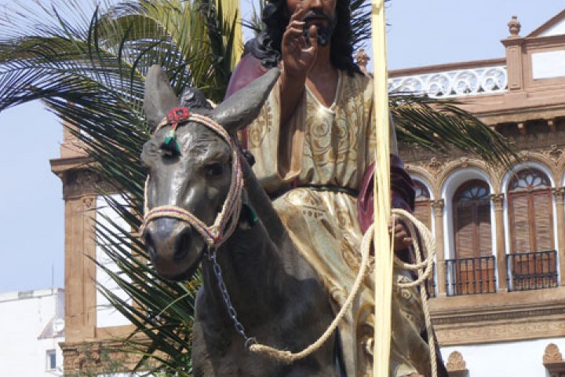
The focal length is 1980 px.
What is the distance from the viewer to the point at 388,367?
730 cm

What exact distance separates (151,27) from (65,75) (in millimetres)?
1201

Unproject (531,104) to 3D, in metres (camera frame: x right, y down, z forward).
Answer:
(6.03, -2.02, 47.78)

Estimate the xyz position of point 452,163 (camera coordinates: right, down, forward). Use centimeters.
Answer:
(423, -62, 4916)

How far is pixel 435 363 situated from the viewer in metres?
8.34

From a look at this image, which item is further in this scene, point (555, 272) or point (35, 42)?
point (555, 272)

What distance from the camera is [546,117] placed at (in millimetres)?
48314

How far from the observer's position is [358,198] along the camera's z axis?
28.1 feet

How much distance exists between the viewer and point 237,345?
7750 millimetres

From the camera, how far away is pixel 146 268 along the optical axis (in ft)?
47.8

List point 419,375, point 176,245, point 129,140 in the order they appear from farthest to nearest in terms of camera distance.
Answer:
point 129,140
point 419,375
point 176,245

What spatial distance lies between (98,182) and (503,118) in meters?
11.6

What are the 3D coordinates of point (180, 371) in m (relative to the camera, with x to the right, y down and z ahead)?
(-0.76, 1.37, 14.81)

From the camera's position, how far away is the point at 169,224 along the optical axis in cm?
705

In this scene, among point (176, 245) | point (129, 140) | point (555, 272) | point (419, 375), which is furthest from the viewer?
point (555, 272)

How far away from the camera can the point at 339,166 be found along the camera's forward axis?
28.4ft

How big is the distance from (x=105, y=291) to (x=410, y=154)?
34.3 m

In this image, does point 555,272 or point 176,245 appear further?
point 555,272

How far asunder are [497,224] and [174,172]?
4139 centimetres

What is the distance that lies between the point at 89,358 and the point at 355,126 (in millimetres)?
35761

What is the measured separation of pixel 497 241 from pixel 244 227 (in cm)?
4112

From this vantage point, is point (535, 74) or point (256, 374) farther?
point (535, 74)

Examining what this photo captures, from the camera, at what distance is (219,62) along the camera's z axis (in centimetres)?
1523
